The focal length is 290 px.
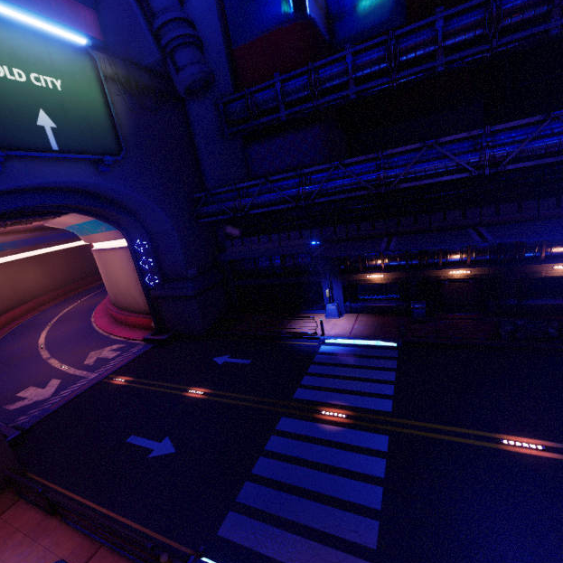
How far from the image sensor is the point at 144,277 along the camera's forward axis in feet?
78.9

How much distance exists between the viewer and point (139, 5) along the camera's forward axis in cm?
1794

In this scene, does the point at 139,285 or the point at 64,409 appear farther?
the point at 139,285

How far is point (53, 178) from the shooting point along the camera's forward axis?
1428cm

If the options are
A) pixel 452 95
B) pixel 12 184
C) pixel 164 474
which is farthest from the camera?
pixel 452 95

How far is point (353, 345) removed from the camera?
58.3 feet

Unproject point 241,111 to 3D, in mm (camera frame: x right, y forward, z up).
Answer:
(-3076, 22559, 13144)

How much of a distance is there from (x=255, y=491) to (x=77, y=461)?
339 inches

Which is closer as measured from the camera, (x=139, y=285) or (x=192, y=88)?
(x=192, y=88)

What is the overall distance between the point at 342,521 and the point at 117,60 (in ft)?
81.7

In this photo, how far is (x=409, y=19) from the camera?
79.3 ft

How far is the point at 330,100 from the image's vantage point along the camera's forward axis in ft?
67.2

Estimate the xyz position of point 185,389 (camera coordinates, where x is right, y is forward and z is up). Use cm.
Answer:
(-549, 1650, -618)

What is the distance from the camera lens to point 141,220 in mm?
21416

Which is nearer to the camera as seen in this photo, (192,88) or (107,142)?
(107,142)

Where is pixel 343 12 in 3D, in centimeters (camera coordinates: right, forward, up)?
(554, 2598, 2390)

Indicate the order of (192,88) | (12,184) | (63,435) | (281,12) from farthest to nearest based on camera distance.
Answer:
(281,12)
(192,88)
(63,435)
(12,184)

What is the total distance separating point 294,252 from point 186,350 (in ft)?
35.5

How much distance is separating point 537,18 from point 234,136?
63.9 ft

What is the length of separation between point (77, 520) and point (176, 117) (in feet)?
77.9

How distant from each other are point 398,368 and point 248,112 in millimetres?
20856

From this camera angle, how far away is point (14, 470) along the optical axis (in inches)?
473

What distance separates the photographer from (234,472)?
35.2 ft
